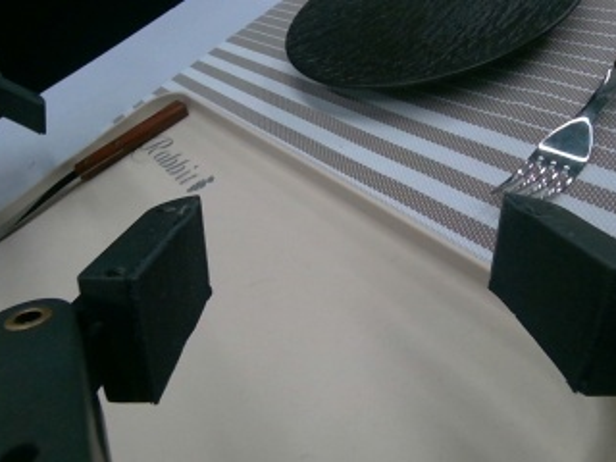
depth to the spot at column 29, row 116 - 286 mm
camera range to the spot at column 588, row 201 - 184 mm
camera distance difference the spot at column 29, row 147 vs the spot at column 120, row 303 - 343 mm
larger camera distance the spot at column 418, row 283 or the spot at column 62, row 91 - The spot at column 62, row 91
